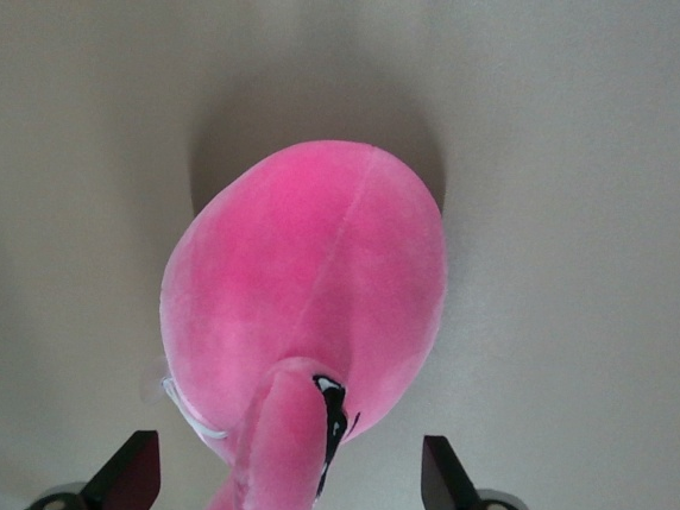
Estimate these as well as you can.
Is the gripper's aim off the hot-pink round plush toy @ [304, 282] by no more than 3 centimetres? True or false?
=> False.
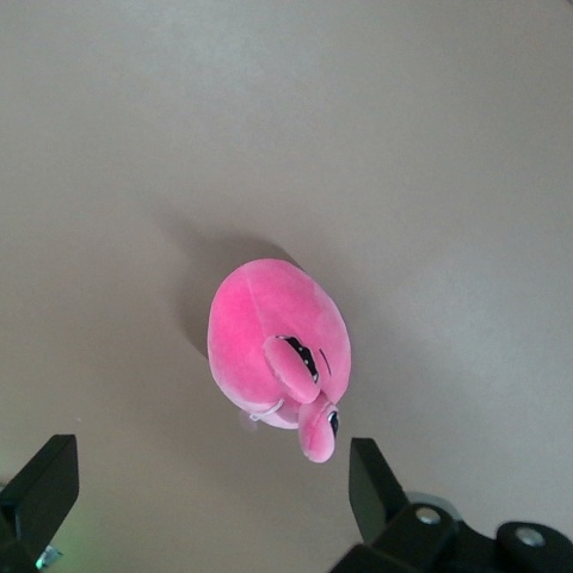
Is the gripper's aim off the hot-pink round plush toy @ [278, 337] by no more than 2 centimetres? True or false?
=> False.
